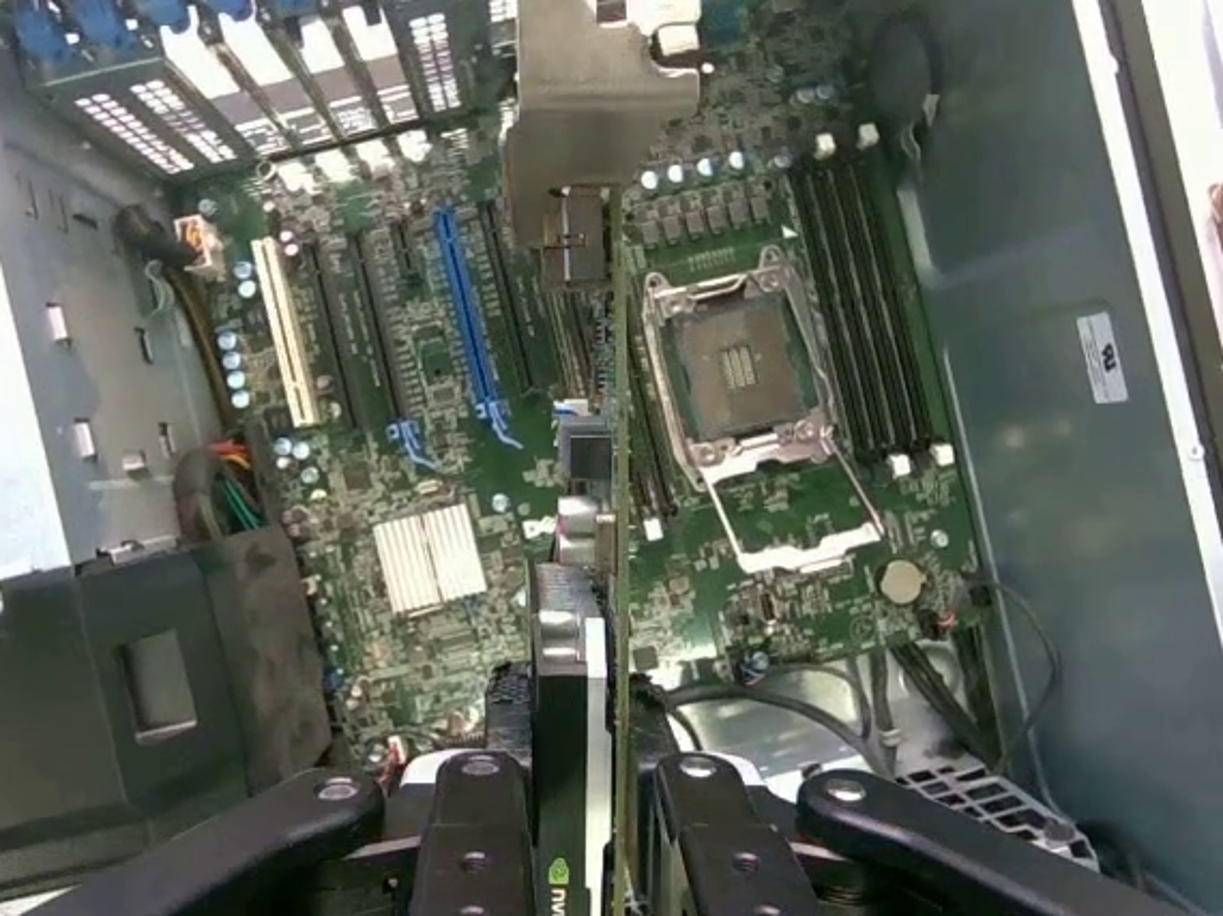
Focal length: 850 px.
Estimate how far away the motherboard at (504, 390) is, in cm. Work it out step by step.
Real span ≈ 31.2 cm
Edges: (258, 450), (917, 290)
Apparent span = √((917 - 258)² + (450 - 290)²) = 678 px
Distance = focal length × real span / apparent span = 850 × 31.2 / 678 = 39.1 cm
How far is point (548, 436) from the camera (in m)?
0.391
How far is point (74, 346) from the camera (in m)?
0.278
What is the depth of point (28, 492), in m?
0.245
